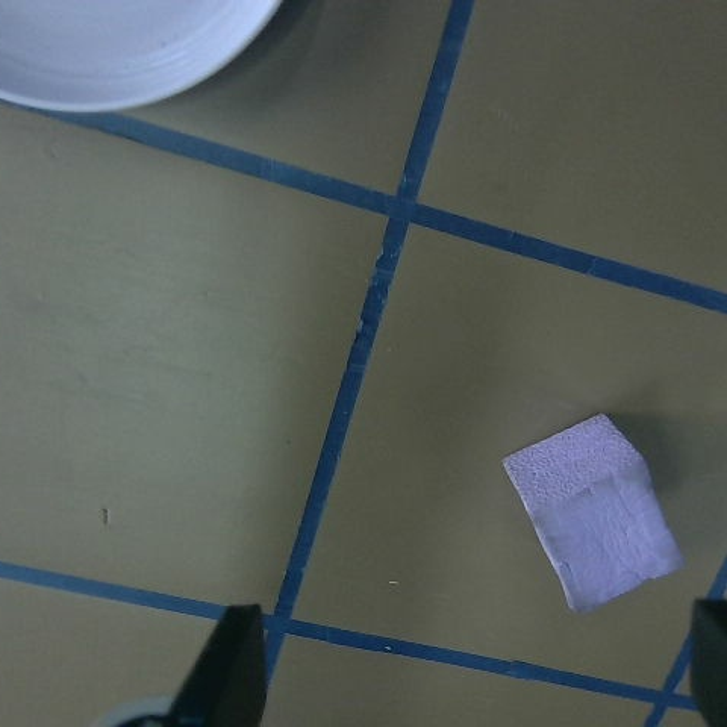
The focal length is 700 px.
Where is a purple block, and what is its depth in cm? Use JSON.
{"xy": [583, 483], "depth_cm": 31.6}
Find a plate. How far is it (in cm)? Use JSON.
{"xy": [44, 53], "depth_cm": 29.1}
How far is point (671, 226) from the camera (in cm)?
34.1
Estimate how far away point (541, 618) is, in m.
0.402
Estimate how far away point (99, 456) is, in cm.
35.3
